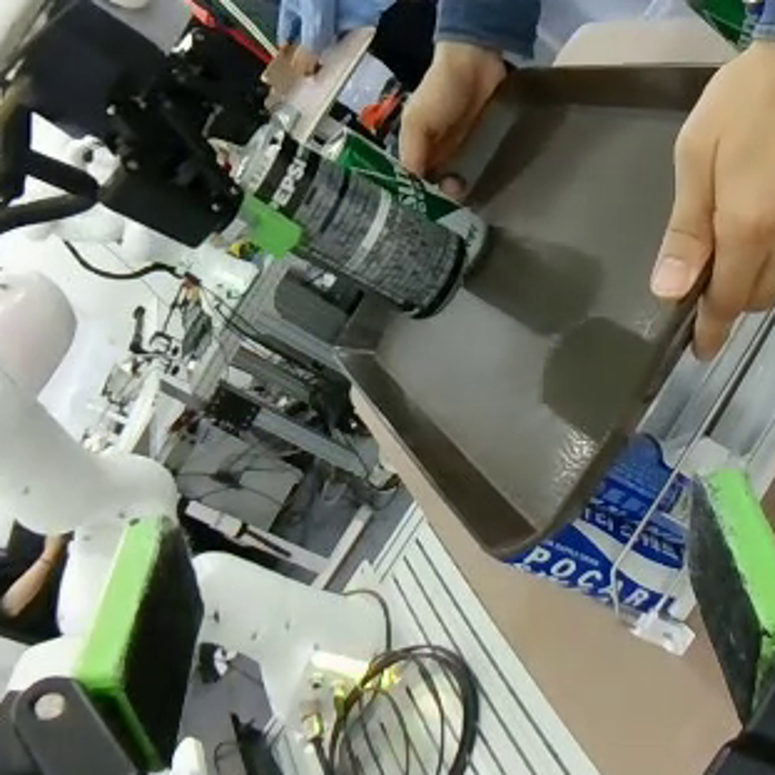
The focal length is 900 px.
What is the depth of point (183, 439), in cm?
330.8
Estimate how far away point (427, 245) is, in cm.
49.6
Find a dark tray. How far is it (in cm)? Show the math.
Position in the image: (566, 330)
Opposite edges: (428, 476), (692, 68)
Span in the image = √((692 − 428)² + (476 − 68)²) = 486 px
True span ≈ 30.4 cm
Depth = focal length × true span ÷ span in the image = 900 × 30.4 ÷ 486 = 56.3 cm
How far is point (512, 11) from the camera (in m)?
0.716
